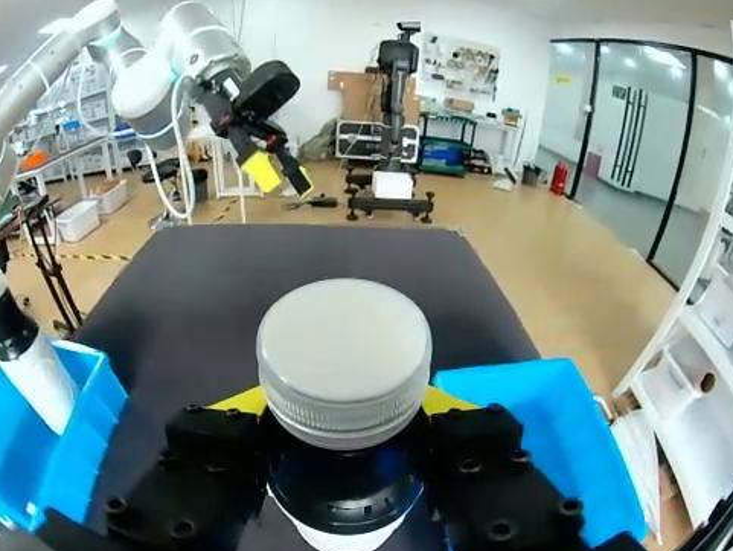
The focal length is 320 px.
> Tell me the distance between the camera and point 403,501.
0.09 m
> Based on this photo, what's the distance between point 428,99 and point 465,173?
1.09 m
> From the camera, how far is point 439,171?
3.66 m
> I'd like to know the distance between point 317,478 and point 403,501.
0.03 m
> does point 317,478 sit closer to the lens than point 428,99 does
Write 1 for yes and 0 for no.
1
> Please report the distance between the lens and point 136,289.
0.44 m
> Estimate how far from the lens point 99,257 is.
1.71 m
> Camera-to-point 465,173 range?
3.76 m
